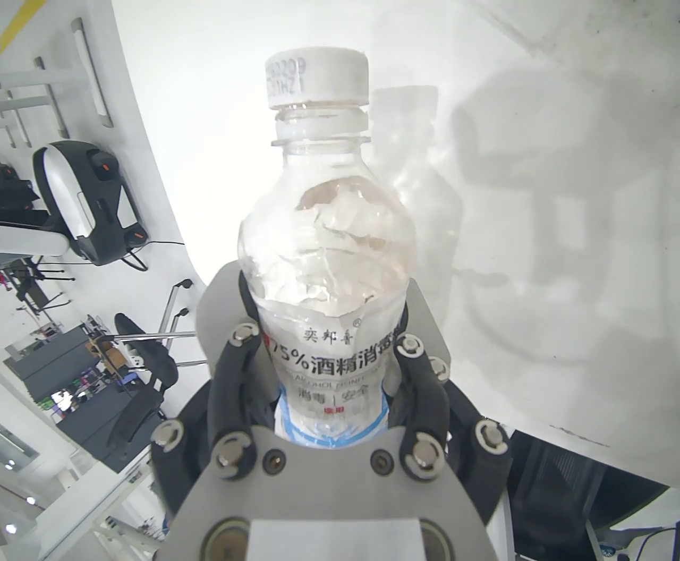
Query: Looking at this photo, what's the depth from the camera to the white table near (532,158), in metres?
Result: 0.097
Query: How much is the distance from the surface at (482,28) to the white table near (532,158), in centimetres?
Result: 5.2
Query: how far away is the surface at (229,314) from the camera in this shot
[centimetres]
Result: 9.6
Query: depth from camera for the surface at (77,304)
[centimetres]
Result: 395.2
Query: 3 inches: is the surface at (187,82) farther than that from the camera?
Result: Yes
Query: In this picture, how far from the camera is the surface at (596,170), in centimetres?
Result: 8.8
